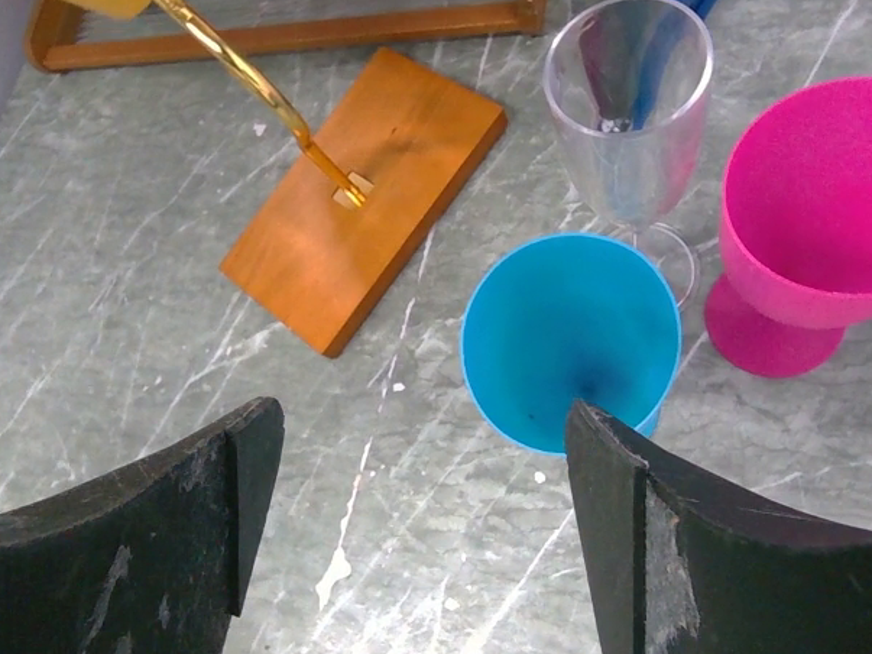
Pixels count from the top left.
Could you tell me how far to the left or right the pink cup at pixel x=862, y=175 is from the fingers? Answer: Probably 0.178 m right.
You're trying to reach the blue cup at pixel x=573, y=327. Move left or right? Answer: Right, judging by the image.
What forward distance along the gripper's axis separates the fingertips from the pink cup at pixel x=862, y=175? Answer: 0.138 m along the approach axis.
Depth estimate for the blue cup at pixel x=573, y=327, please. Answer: It's about 0.297 m away.
